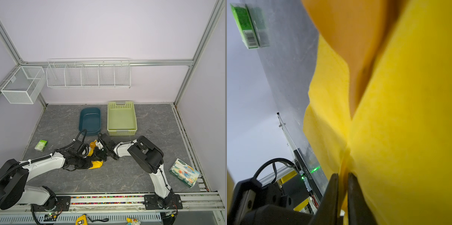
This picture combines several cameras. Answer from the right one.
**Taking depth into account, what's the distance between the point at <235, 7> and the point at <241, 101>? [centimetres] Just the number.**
30.2

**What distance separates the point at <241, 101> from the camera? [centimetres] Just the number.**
45.9

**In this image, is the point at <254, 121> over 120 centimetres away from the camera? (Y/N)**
N.

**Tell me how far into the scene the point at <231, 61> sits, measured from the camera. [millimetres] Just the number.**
394

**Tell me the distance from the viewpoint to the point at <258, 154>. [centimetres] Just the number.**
58.9

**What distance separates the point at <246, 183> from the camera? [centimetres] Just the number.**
12.0

